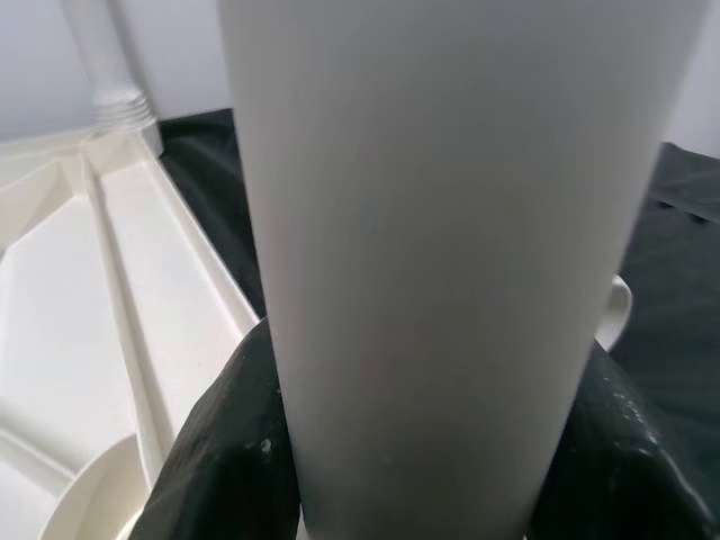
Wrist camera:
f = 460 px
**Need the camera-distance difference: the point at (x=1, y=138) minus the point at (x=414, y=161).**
around 397 millimetres

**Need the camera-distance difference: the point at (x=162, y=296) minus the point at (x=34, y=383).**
around 52 millimetres

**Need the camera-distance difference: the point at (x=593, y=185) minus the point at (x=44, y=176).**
around -415 millimetres

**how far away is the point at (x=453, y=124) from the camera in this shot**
around 44 millimetres

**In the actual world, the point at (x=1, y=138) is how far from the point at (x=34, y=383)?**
around 335 millimetres

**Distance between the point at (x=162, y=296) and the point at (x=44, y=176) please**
around 291 millimetres

